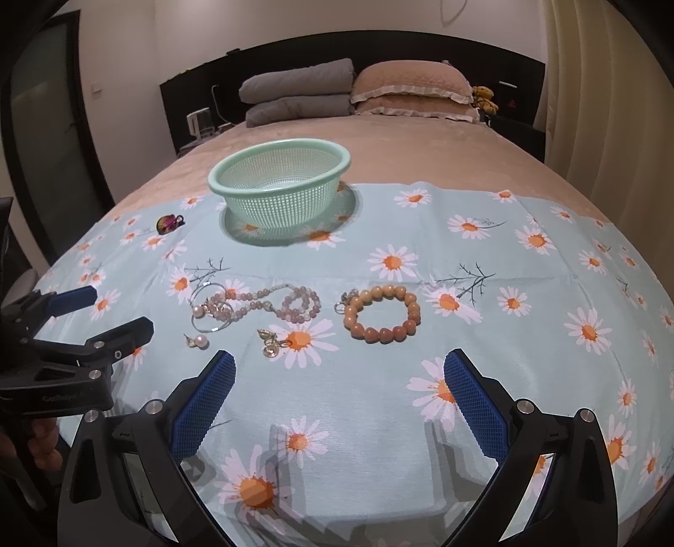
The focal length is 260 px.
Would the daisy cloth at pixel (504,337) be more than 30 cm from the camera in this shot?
no
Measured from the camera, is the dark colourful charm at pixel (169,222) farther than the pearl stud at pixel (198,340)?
yes
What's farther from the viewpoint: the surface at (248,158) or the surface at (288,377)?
surface at (248,158)
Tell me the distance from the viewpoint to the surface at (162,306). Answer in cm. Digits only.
25.1
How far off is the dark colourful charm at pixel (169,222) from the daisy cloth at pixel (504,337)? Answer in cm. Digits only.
51.2
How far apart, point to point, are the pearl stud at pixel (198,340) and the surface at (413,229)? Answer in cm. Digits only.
27.6
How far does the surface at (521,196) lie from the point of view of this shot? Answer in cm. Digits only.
37.9
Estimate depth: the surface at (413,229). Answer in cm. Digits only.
31.3
